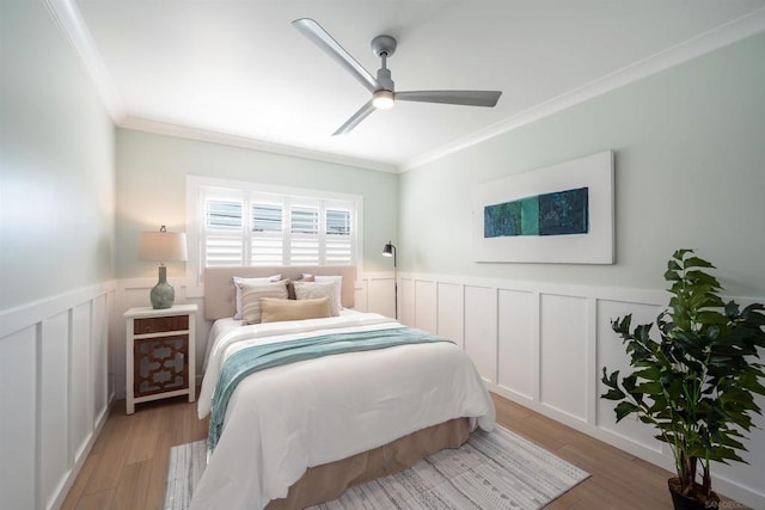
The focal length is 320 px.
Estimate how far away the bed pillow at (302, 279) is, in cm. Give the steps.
Endpoints: (312, 273), (289, 297)
Actual size ≈ 35.7 cm
Size in the image = sqrt((312 - 289)^2 + (297 - 273)^2) = 33 px
Depth = focal length * actual size / size in the image = 320 * 35.7 / 33 = 346.2 cm
